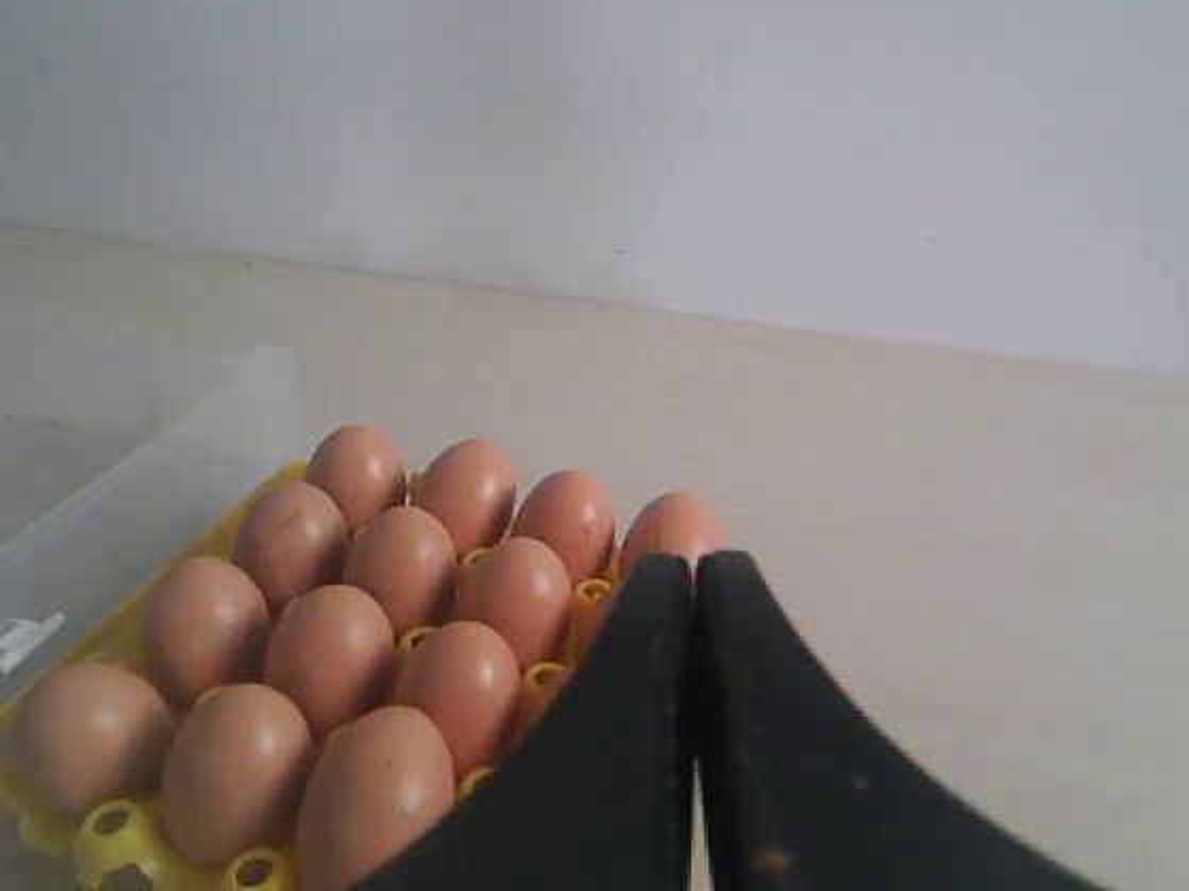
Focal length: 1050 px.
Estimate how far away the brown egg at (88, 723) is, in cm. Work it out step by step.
Actual span ~ 4.3 cm
Opposite edges: (69, 667), (114, 797)
Span in the image = sqrt((114 - 69)**2 + (797 - 667)**2) = 138 px
Depth = focal length * actual span / span in the image = 1050 * 4.3 / 138 = 32.7 cm
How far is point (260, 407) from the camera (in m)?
0.50
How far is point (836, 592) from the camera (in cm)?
49.4
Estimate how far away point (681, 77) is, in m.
0.66
